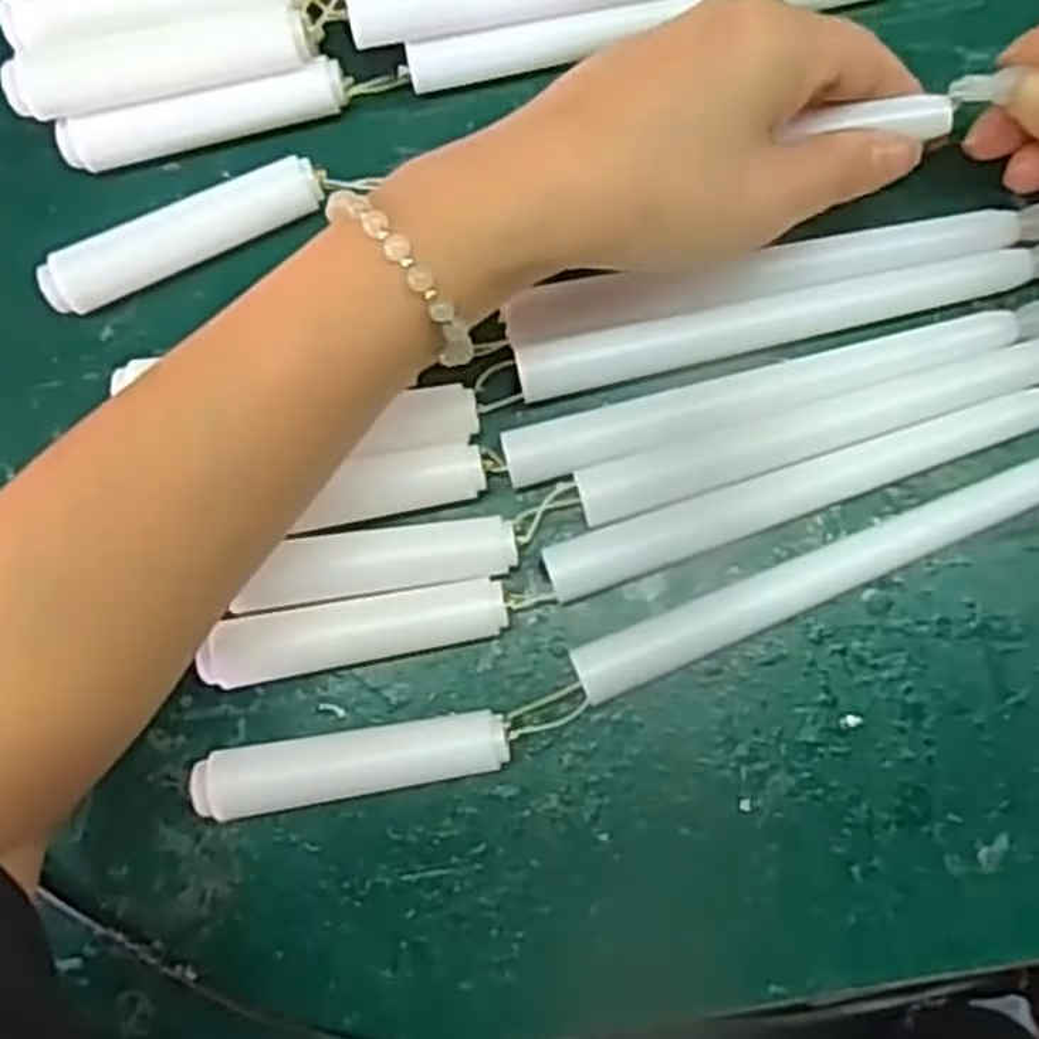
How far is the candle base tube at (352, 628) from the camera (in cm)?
31.2
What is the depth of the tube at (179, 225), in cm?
32.7
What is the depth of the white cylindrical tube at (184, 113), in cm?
32.9
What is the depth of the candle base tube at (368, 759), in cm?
30.8
